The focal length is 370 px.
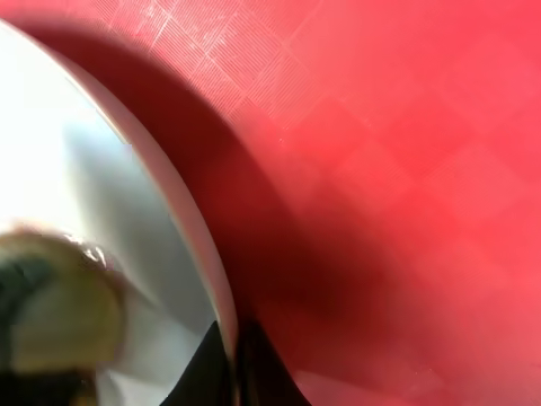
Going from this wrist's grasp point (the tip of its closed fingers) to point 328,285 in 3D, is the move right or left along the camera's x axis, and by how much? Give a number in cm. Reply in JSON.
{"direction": "right", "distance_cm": 2.2}

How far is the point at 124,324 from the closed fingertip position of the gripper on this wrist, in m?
0.039

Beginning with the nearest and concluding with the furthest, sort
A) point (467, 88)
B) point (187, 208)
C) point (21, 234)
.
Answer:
point (467, 88) → point (187, 208) → point (21, 234)

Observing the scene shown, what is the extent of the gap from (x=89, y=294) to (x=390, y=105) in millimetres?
93

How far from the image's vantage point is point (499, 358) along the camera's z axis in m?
0.077

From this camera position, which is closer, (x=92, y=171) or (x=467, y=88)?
(x=467, y=88)

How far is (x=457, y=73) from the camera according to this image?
6.6 centimetres

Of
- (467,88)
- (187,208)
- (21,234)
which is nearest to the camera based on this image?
(467,88)

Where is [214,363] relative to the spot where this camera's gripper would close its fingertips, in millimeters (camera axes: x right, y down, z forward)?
(-1, -4, -27)

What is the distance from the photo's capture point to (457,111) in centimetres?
6.7

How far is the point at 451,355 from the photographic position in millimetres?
80

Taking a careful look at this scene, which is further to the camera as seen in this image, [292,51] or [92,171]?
[92,171]

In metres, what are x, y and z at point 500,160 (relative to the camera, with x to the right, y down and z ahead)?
(0.040, -0.007, 0.067)

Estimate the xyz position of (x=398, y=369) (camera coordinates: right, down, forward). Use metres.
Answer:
(0.029, 0.037, 0.085)

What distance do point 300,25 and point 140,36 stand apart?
0.127 feet

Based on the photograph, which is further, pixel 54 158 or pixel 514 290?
pixel 54 158

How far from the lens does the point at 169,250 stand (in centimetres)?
9.5

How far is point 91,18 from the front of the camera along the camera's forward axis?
0.284 ft

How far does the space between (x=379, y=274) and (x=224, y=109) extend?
0.161ft

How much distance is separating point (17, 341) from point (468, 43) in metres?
0.124

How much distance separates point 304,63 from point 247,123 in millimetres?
17

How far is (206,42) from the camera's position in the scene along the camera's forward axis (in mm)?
78

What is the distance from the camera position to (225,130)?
0.271ft

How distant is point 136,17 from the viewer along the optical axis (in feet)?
0.270

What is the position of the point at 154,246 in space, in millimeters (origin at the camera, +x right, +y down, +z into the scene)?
(-31, 12, 96)

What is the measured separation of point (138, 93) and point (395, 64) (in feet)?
0.192
